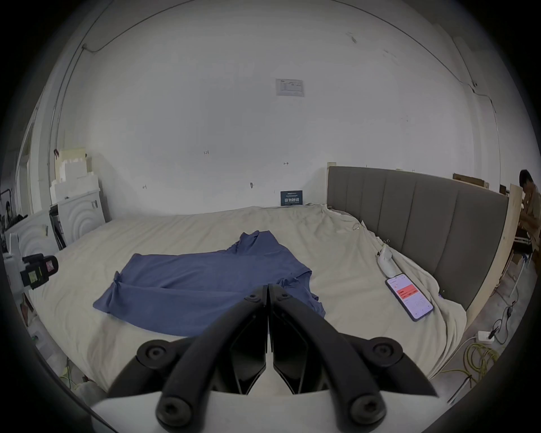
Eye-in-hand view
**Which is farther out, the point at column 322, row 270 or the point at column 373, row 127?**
point at column 373, row 127

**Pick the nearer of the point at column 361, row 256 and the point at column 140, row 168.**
point at column 361, row 256

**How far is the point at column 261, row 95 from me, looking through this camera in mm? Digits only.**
1005

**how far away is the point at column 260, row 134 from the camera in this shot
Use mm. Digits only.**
1105

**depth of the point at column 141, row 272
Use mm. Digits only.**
431

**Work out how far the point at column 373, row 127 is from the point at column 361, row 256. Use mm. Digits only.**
1302

